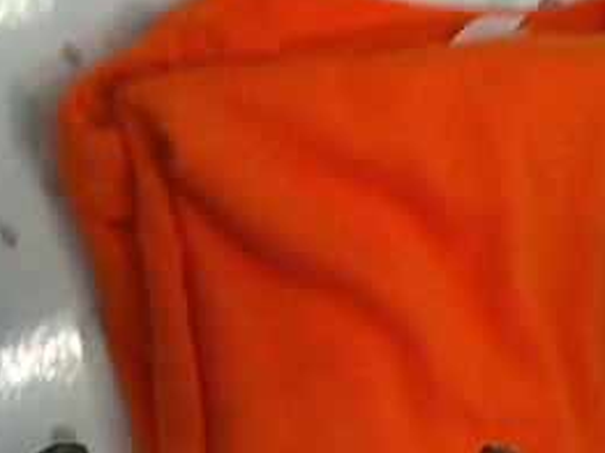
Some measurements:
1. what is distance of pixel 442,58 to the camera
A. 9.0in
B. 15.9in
A.
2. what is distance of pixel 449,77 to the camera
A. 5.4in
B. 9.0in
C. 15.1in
B.
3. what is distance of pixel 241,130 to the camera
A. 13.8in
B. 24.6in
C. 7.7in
C.
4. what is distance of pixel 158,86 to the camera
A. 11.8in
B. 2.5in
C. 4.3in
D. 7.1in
D.
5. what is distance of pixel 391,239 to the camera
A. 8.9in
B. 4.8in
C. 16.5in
A.
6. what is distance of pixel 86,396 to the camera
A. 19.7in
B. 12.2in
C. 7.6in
C.
